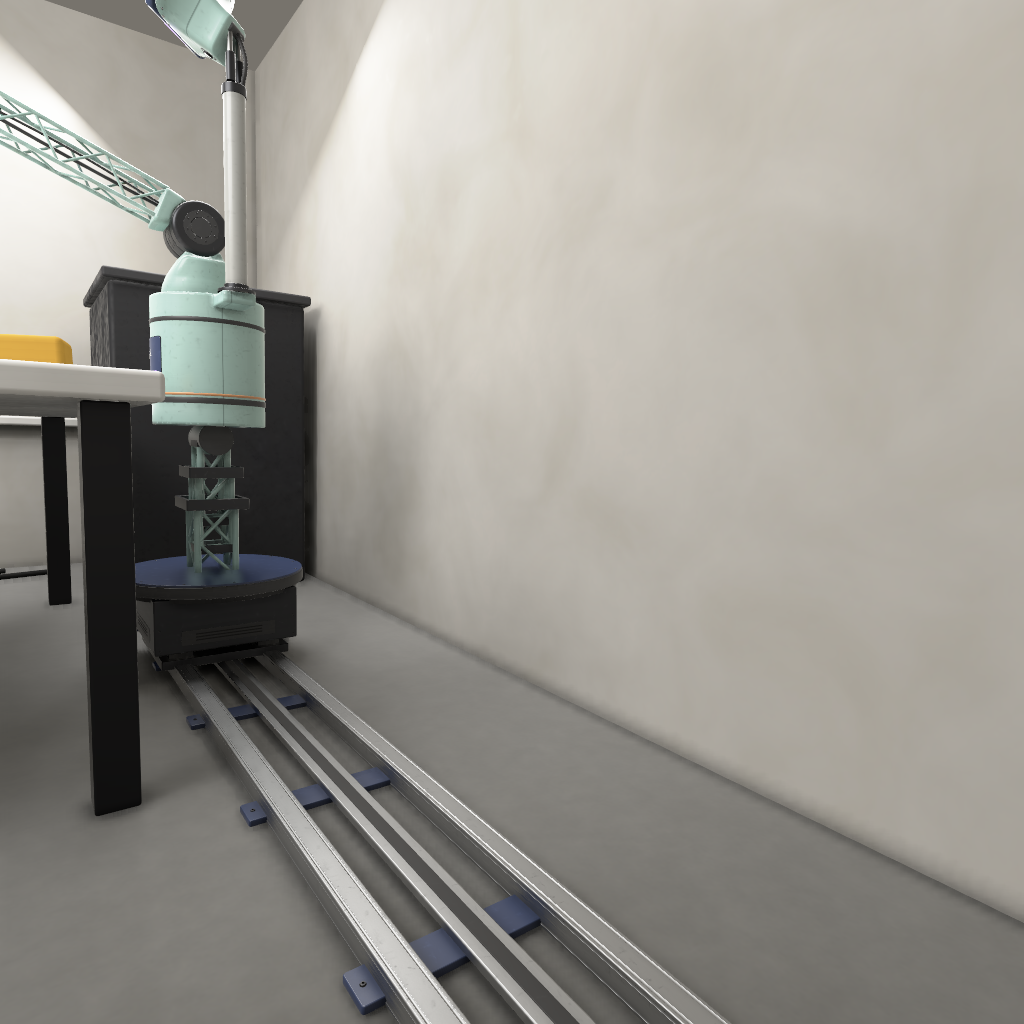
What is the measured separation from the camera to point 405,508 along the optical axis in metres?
2.371

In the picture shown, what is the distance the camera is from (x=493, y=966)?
0.797 metres

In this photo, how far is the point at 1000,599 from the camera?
3.095 feet

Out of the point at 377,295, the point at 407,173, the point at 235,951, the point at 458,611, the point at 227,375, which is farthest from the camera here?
the point at 377,295

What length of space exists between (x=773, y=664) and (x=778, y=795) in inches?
9.44

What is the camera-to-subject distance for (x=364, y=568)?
2.670 metres

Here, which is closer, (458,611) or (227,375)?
(227,375)

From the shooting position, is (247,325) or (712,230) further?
(247,325)

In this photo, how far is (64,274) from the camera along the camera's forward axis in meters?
3.157

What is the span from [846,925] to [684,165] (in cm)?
133.2

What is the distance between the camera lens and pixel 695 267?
4.391 feet

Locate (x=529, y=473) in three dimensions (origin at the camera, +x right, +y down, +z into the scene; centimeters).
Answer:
(4.6, -10.2, 179.4)

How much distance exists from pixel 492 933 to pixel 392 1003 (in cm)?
14.5

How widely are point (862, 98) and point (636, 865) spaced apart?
1252 mm

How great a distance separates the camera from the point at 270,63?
10.998 feet

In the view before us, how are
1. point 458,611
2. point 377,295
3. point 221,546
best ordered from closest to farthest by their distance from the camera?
point 221,546, point 458,611, point 377,295

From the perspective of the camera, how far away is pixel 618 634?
1549 mm

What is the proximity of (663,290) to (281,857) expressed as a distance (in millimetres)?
1250

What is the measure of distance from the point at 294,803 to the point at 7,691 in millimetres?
1036

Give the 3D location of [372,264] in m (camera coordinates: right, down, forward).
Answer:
(-0.518, -0.919, 2.510)

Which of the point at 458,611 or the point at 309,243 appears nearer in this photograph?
the point at 458,611

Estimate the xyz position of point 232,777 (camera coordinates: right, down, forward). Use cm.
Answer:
(-52.6, 50.0, 127.3)

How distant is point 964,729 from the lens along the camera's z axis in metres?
0.986
